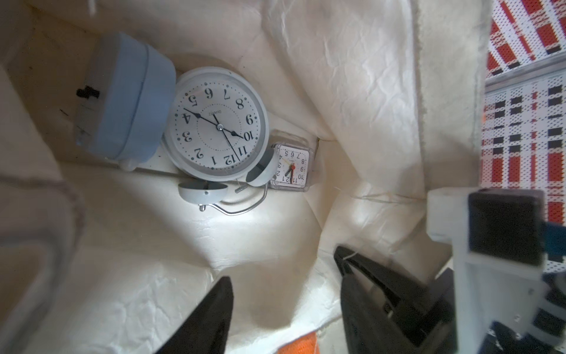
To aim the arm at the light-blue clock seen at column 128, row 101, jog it 113 mm to the left and 68 mm up.
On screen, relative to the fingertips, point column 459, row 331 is lower.
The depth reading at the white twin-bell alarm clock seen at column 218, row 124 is 206 mm.
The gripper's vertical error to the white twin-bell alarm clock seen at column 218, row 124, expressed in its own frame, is 38 mm up.
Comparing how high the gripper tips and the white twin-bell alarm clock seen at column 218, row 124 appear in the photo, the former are lower.
